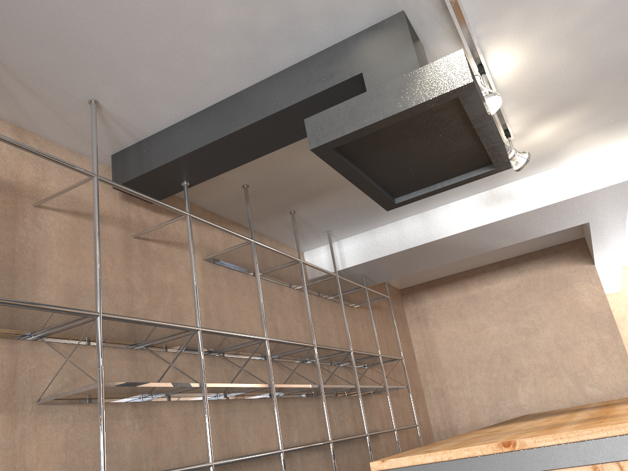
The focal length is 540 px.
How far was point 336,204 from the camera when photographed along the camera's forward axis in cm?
375

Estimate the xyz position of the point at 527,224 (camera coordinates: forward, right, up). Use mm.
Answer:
(4088, 1602, 72)

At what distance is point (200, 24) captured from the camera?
2000mm

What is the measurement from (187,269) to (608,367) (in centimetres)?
455

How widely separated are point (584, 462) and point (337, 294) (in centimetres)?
342

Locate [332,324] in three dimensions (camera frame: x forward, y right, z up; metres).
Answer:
(4.64, 0.15, -0.77)

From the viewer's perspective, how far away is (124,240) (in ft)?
9.00

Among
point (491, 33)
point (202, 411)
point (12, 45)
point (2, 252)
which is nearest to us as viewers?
point (12, 45)

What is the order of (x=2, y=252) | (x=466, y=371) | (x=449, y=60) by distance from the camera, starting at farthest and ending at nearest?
(x=466, y=371) → (x=2, y=252) → (x=449, y=60)

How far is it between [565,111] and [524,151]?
31 centimetres

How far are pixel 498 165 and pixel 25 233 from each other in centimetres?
196

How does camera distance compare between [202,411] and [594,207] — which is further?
[594,207]

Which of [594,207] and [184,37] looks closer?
[184,37]

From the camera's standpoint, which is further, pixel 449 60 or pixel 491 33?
pixel 491 33

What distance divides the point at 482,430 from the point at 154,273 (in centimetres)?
179

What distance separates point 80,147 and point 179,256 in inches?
31.8

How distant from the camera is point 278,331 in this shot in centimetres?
380

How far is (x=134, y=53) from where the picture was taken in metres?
2.08

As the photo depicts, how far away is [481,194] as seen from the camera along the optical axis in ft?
13.1

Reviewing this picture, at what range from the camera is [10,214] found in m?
2.21

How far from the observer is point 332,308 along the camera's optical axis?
4742 millimetres

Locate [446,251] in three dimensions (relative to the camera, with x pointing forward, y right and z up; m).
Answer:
(4.39, 1.07, -0.14)

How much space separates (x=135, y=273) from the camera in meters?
2.73
